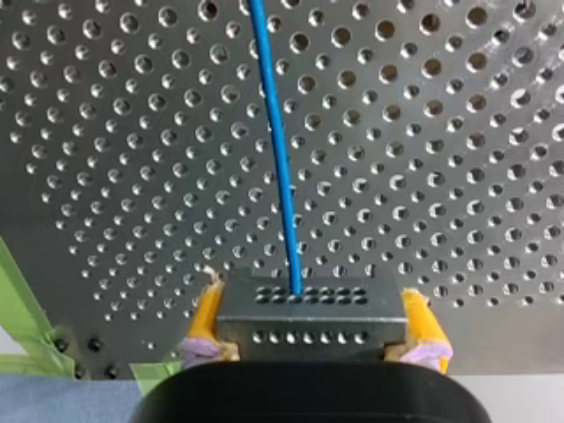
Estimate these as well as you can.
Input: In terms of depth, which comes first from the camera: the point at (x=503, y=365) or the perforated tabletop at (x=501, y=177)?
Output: perforated tabletop at (x=501, y=177)
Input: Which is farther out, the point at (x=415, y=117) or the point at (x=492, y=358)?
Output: point at (x=492, y=358)
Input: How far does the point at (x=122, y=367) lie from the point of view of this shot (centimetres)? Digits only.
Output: 41.4
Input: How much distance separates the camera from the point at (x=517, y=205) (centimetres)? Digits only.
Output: 28.5
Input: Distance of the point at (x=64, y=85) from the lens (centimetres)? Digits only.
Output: 28.7
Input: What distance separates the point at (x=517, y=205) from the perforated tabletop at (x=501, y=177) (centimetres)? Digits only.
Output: 2.2
